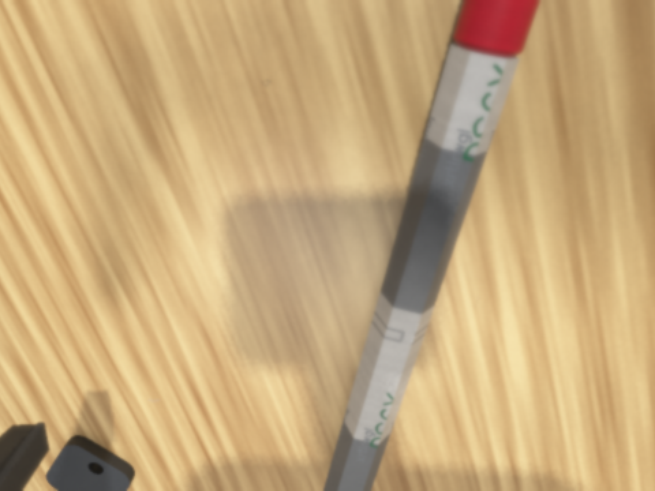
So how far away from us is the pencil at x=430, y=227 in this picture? 0.091 m.
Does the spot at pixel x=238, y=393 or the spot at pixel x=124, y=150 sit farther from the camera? The spot at pixel x=238, y=393.
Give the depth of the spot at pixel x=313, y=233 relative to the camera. 0.105 m.
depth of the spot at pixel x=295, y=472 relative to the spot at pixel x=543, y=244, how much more 0.031 m.
